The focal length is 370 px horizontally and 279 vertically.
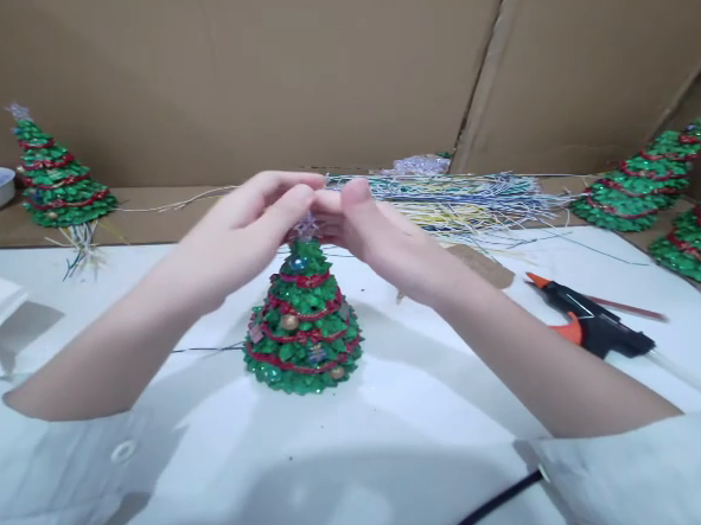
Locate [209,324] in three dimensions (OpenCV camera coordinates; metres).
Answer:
(-0.131, 0.074, 0.358)

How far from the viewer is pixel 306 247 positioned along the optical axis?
0.763 feet

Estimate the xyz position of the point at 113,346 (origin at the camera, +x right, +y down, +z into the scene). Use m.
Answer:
(-0.106, 0.049, 0.174)

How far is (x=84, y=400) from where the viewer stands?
18.3 centimetres

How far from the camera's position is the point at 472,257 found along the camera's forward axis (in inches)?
18.14

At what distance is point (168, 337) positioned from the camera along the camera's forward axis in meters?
0.18

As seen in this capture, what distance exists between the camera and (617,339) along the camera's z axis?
14.19 inches

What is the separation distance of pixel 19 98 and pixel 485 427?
0.77m

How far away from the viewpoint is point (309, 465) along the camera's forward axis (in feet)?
0.94

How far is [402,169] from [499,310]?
0.50 meters

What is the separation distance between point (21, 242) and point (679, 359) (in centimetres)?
70.9

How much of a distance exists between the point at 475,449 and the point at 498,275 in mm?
221

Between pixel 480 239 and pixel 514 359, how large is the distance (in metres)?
0.29

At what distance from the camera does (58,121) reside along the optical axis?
1.613ft

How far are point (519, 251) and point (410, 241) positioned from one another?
338 millimetres

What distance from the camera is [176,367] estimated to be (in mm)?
333

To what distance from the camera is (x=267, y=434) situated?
298mm

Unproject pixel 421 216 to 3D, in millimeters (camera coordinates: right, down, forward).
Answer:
(95, -83, 495)
